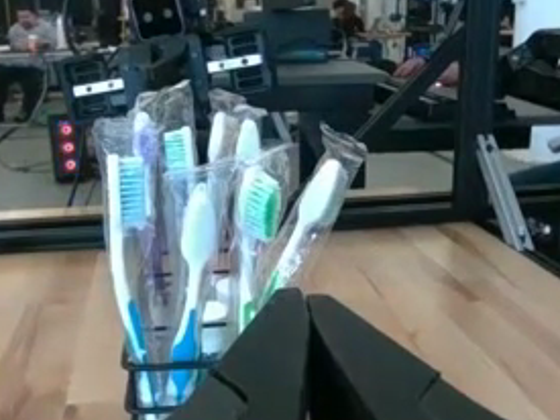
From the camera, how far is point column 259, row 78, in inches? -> 22.9 inches
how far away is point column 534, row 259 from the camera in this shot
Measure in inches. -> 26.4 inches
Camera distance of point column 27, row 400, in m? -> 0.427 meters
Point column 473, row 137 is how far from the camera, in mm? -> 757 millimeters
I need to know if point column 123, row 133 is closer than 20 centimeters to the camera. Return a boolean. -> false
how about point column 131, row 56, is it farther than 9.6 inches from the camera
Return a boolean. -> true
